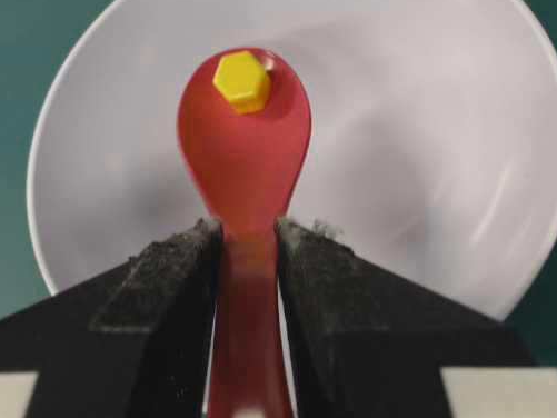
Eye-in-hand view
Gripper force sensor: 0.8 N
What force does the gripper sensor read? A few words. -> 0.8 N
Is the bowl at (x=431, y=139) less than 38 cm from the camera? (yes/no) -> Yes.
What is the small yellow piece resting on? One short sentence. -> The yellow piece is on the red spoon.
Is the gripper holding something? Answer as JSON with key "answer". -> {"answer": "yes"}
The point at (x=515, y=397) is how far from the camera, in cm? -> Around 7.6 cm.
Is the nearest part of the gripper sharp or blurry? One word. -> Blurry
